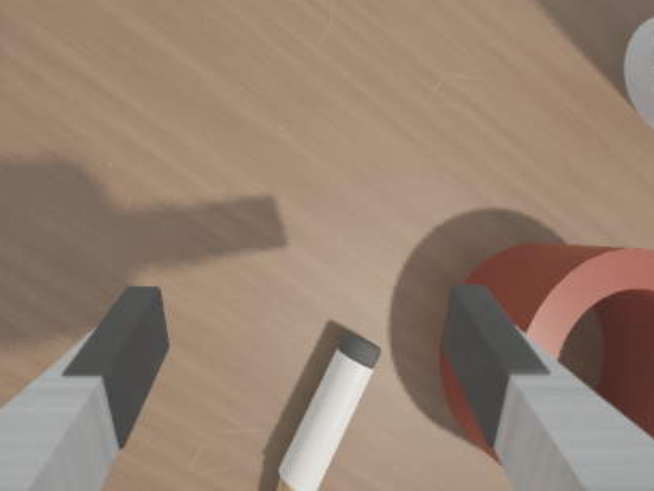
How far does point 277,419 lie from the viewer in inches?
7.00

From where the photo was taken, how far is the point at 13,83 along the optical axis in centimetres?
14.4

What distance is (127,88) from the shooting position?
0.507 feet

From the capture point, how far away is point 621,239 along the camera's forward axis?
0.726 ft

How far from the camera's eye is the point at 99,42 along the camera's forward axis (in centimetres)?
15.1

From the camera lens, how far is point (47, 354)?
6.01 inches

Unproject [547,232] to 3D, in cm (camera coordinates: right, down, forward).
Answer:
(10.8, -0.8, 20.9)

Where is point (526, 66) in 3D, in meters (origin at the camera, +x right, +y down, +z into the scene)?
(0.098, -0.090, 0.202)

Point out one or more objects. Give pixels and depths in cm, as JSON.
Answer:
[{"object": "marker", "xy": [322, 427], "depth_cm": 16.6}]

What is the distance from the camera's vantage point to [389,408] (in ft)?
0.63

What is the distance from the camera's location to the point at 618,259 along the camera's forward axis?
16.0 cm
